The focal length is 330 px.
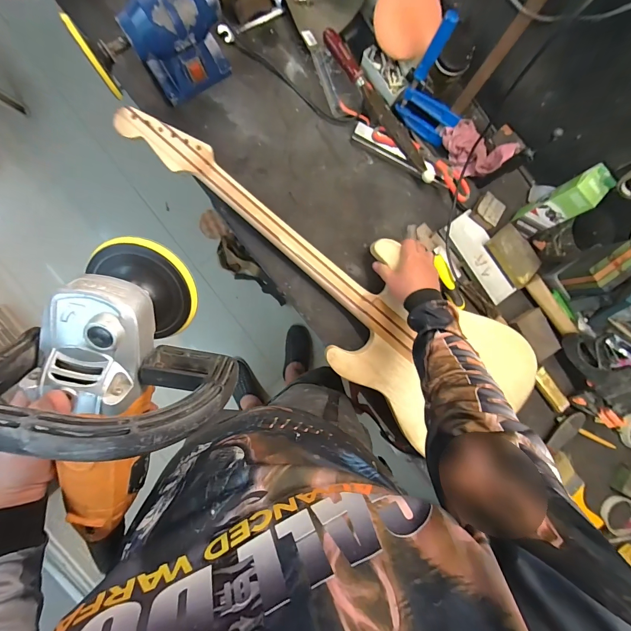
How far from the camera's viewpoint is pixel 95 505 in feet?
1.13

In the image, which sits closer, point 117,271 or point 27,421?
point 27,421

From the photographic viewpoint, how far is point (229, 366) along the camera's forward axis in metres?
0.32

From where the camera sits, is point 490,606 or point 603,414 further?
point 603,414

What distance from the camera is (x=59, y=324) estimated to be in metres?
0.28

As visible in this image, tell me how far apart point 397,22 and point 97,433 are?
78.7 cm

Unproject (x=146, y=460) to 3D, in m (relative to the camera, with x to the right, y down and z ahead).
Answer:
(-0.199, 0.171, 0.384)

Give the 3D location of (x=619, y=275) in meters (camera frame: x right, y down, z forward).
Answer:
(0.571, -0.076, 0.613)

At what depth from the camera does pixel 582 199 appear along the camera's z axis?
1.924 feet

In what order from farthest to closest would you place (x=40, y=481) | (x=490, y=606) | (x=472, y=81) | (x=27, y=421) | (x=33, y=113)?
(x=33, y=113) → (x=472, y=81) → (x=40, y=481) → (x=27, y=421) → (x=490, y=606)

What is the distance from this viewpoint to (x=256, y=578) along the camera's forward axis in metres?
0.21

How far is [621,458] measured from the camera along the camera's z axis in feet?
2.46

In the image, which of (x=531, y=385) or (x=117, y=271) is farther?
(x=531, y=385)

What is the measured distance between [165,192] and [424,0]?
3.770 feet

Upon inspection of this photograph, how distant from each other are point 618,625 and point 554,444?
0.70 m

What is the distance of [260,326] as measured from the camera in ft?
4.77

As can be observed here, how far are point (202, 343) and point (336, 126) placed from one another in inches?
42.51

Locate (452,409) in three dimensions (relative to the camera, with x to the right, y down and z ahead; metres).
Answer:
(0.175, 0.120, 0.418)

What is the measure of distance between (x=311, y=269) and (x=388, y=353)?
8.95 inches

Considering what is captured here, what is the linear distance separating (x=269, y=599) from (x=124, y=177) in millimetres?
1585

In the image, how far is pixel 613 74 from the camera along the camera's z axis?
19.49 inches

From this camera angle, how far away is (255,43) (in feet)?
2.19

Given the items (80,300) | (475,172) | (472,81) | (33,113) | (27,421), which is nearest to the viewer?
(27,421)
